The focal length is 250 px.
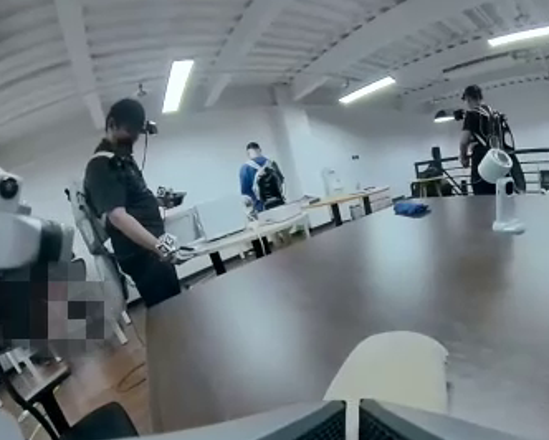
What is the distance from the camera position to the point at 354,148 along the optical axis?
531.2 centimetres

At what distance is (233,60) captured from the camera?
3.264 meters

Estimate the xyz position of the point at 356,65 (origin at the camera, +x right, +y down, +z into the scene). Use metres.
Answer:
(1.307, -2.897, 4.257)

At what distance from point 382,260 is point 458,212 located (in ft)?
1.349

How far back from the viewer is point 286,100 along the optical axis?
4.846 metres

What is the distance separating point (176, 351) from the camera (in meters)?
0.357

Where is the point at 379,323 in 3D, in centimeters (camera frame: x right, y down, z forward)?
(12.0, 12.0, 25.7)

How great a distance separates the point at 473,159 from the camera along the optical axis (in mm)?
1931

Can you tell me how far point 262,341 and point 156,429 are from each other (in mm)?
162

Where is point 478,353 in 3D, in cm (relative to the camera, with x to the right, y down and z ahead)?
(17.7, 11.4, 15.0)

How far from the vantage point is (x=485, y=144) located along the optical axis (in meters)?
1.807

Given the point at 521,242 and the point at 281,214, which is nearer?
the point at 521,242

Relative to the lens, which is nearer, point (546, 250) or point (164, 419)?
point (164, 419)

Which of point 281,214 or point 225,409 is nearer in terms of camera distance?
point 225,409

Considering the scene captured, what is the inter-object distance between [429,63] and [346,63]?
5.954 ft

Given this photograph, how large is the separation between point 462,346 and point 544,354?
79 millimetres

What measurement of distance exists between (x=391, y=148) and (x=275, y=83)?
297.8 centimetres

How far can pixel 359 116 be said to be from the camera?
17.737 feet

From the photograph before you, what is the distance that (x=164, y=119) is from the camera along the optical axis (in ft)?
13.605

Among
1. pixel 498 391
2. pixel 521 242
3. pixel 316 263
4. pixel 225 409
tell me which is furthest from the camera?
pixel 316 263

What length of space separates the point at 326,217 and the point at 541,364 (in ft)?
14.840

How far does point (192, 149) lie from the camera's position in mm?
4322

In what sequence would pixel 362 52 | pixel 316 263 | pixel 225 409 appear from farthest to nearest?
pixel 362 52 > pixel 316 263 > pixel 225 409
